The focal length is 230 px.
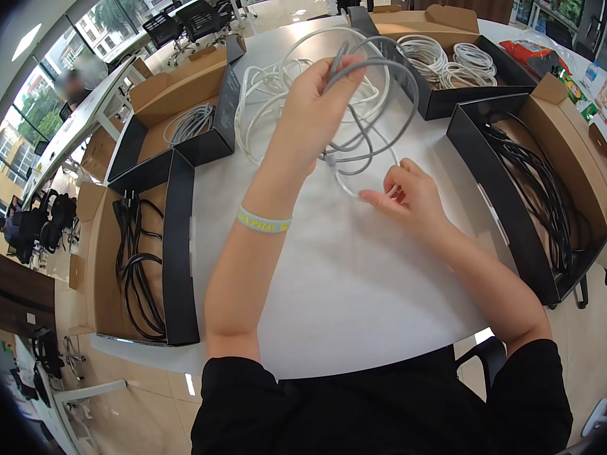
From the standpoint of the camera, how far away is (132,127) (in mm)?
472

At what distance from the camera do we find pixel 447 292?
0.266 metres

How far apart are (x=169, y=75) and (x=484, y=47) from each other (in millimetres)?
1004

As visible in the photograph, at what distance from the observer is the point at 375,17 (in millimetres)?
475

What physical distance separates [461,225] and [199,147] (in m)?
0.513

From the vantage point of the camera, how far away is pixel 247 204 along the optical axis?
0.191 m

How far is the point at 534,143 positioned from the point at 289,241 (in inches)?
20.04

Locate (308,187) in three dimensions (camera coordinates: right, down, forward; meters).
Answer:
(0.007, -0.062, 0.360)

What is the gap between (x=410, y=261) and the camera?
29.4 centimetres

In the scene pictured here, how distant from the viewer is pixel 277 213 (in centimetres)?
19.5

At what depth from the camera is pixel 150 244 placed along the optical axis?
383 millimetres

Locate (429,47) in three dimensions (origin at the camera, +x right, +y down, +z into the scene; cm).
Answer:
(28.0, -40.4, 35.1)

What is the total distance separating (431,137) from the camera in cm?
34.7

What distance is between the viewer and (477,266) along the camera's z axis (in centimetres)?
21.7

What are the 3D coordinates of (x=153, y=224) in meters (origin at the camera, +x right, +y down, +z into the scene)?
(-0.299, 0.000, 0.397)
